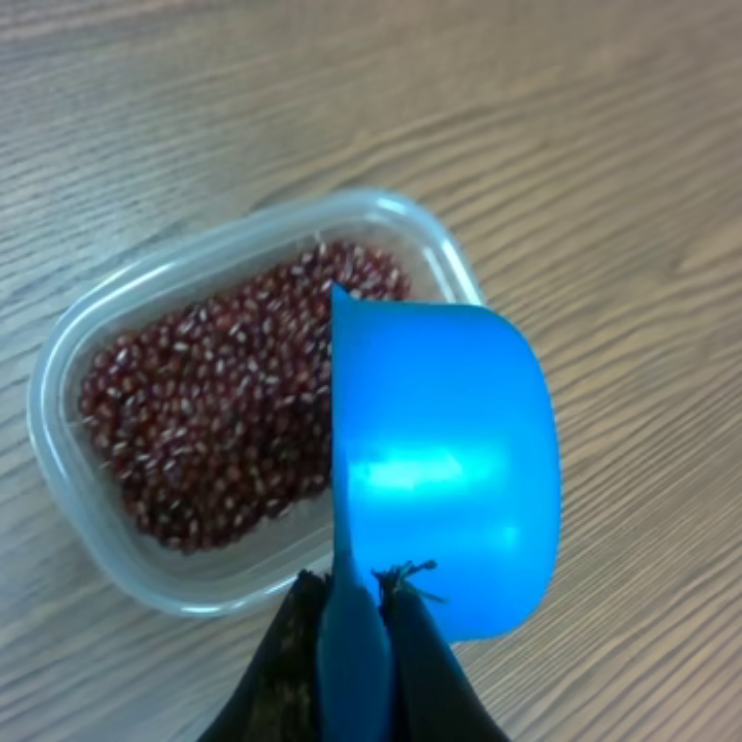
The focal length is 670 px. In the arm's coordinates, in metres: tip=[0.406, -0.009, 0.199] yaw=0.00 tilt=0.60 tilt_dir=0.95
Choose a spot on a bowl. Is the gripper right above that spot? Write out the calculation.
Bowl: pixel (207, 584)
Where the gripper would land: (209, 478)
Error right in the image ≈ -0.005 m
Error up in the image ≈ -0.031 m
Image right, in the arm's axes = (cos(yaw), sin(yaw)) = (cos(0.00), sin(0.00)) = (1.000, 0.000)
Image up, in the arm's axes = (-sin(yaw), cos(yaw)) = (0.000, 1.000)
Move = error right * image right + error up * image up = -0.005 * (1.000, 0.000) + (-0.031) * (0.000, 1.000) = (-0.005, -0.031) m
Goal = tip + move = (0.406, -0.009) + (-0.005, -0.031) = (0.401, -0.040) m
Length of the move = sqrt((-0.005)^2 + (-0.031)^2) = 0.031 m
Lined up (within 0.02 m)? 0.031 >= 0.02, so no
